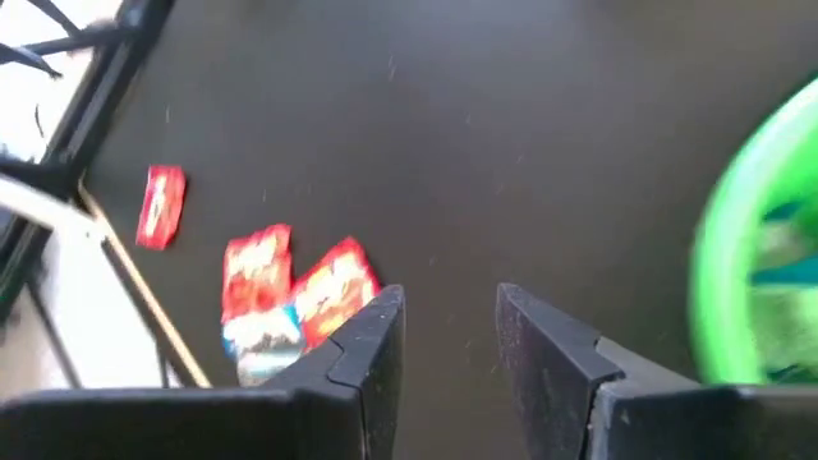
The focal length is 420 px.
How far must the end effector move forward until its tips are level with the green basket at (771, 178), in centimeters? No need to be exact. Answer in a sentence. In the gripper's forward direction, the gap from the tips to the green basket at (771, 178) measures 3 centimeters.
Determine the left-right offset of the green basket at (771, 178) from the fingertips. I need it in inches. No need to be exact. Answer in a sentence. The off-center distance of the green basket at (771, 178) from the gripper centerline is 4 inches right.
